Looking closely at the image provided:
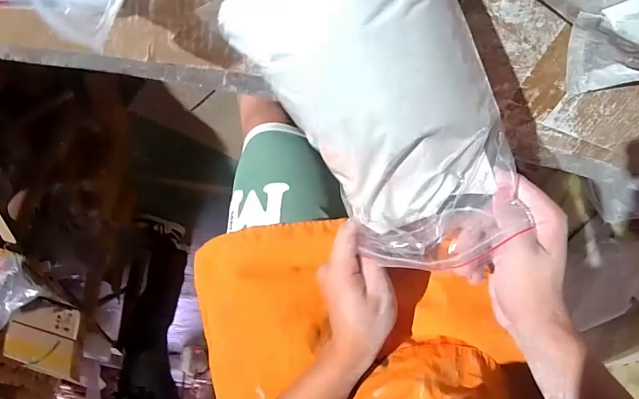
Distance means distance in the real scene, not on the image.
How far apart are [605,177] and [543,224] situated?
0.275 m

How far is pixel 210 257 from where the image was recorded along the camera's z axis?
1.532ft

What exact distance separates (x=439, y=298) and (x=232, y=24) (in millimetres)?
317

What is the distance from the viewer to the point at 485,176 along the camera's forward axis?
0.295 m

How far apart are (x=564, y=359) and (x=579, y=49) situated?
9.91 inches

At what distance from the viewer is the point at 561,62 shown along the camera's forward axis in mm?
308

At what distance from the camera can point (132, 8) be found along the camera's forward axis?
27.8cm

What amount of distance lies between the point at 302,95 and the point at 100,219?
1470mm

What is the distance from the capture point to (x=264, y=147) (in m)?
0.518

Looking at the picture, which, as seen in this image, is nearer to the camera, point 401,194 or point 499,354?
point 401,194

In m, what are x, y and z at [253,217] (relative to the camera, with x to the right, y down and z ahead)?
(-0.078, 0.021, 0.479)

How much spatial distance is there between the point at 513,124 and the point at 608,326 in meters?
0.755

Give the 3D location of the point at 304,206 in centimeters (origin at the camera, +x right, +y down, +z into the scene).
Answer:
(-1.8, 0.8, 48.0)

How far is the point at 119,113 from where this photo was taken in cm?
124.2

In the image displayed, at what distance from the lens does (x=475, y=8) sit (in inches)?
10.75

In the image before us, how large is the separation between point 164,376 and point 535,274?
1.710 metres

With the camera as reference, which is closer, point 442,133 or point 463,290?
point 442,133

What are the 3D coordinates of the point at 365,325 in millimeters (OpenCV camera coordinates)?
(39, 112, 349)

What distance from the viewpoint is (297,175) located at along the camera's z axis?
493 mm

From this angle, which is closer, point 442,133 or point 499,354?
point 442,133

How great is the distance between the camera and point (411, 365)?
37.1 cm
